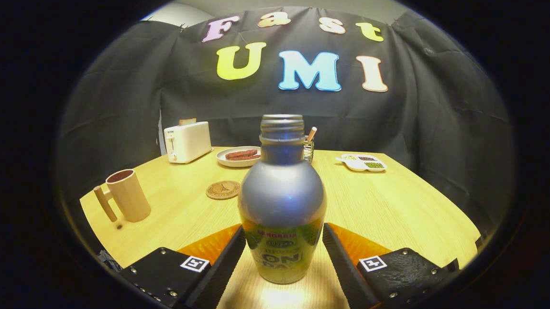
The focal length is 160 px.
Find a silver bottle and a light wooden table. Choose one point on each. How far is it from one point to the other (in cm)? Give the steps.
Silver bottle: pixel (281, 197), depth ≈ 8.5 cm
Light wooden table: pixel (396, 211), depth ≈ 24.7 cm
Offset in the image plane ≈ 24.5 cm
Depth offset = 24.7 - 8.5 = 16.2 cm
Distance = √(offset in the image plane² + depth offset²) = √(24.5² + 16.2²) = 29.4 cm
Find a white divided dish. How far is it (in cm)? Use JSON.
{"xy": [361, 162], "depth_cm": 49.3}
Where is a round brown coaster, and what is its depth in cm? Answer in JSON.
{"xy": [223, 189], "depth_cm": 33.8}
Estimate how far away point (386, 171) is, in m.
0.44
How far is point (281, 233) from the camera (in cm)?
8.8
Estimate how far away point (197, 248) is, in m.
0.09
